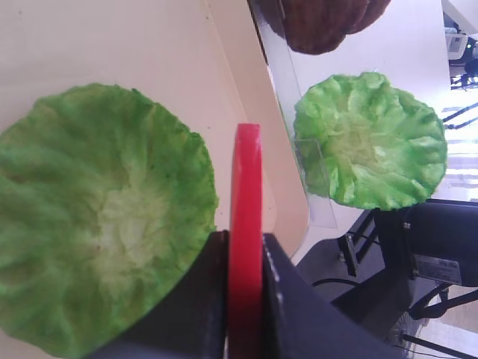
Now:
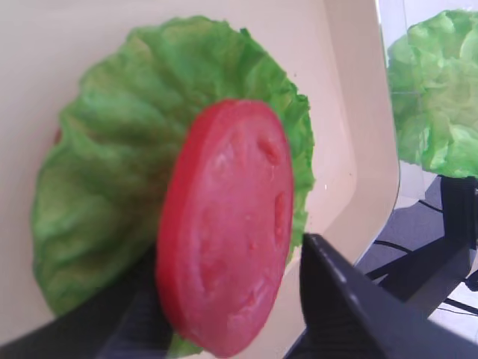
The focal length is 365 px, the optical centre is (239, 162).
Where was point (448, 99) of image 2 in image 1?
[346, 144]
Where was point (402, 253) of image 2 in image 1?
[350, 286]
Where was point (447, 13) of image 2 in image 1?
[334, 77]
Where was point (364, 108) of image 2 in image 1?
[272, 152]
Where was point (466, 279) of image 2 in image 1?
[409, 309]
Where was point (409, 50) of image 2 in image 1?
[311, 106]
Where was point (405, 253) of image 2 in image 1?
[353, 286]
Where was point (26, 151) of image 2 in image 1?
out of view
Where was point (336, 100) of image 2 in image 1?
hidden
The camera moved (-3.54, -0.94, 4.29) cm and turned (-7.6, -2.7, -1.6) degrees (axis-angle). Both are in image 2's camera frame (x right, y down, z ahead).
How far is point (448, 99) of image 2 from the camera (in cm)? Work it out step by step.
Same point in image 1: (346, 144)
Lens distortion: small
Corrected for the turn = (346, 144) rotated by (7.6, 2.7, 1.6) degrees = (368, 98)
Parallax in x = 368 - 448 = -80 px
Pixels from centre = 368 - 239 = 129 px
Depth = (focal length * move right - pixels from centre * move ahead) / parallax = (365 * (-3.54) - 129 * 4.29) / (-80) = (-1292.1 - 553.41) / (-80) = -1845.51 / (-80) = 23.1 cm
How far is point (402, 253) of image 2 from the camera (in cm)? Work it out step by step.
Same point in image 1: (350, 286)
Lens distortion: small
Corrected for the turn = (350, 286) rotated by (7.6, 2.7, 1.6) degrees = (362, 239)
Parallax in x = 362 - 402 = -40 px
Pixels from centre = 362 - 239 = 123 px
Depth = (focal length * move right - pixels from centre * move ahead) / parallax = (365 * (-3.54) - 123 * 4.29) / (-40) = (-1292.1 - 527.67) / (-40) = -1819.77 / (-40) = 45.5 cm
